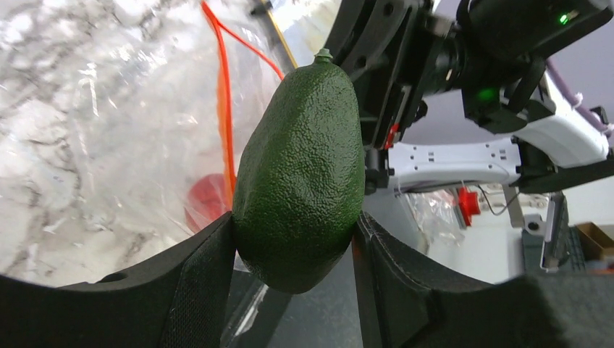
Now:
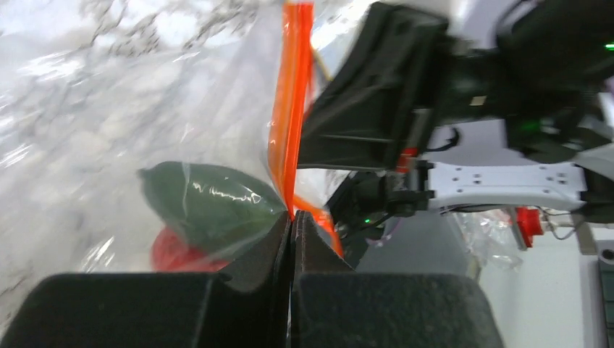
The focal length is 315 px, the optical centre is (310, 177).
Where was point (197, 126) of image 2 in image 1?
[161, 101]
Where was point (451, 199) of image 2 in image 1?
[408, 177]
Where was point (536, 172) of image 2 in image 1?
[481, 149]
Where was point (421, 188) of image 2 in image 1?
[381, 167]
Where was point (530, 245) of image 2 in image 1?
[469, 224]
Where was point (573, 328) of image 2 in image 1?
hidden
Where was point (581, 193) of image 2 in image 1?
[517, 167]
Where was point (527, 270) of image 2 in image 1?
[466, 245]
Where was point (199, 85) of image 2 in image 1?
[162, 58]
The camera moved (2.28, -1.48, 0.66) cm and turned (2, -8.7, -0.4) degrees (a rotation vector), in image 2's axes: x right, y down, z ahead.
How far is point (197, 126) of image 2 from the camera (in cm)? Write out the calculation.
Match in image 1: (161, 101)
Lens distortion: small
With the camera's turn undone = (161, 101) rotated by (-2, 8.7, 0.4) degrees = (217, 116)
Shift in x = 217 - 197 = 20 px
Pixels from centre = 217 - 310 = -93 px
Depth = (focal length * move right - pixels from centre * move ahead) / shift = (315 * 2.28 - (-93) * 0.66) / 20 = (718.2 - (-61.38)) / 20 = 779.58 / 20 = 39.0 cm
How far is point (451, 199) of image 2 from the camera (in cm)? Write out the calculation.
Match in image 1: (408, 177)
Lens distortion: small
With the camera's turn undone = (408, 177) rotated by (-2, 8.7, 0.4) degrees = (464, 189)
Shift in x = 464 - 451 = 13 px
Pixels from centre = 464 - 310 = 154 px
Depth = (focal length * move right - pixels from centre * move ahead) / shift = (315 * 2.28 - 154 * 0.66) / 13 = (718.2 - 101.64) / 13 = 616.56 / 13 = 47.4 cm
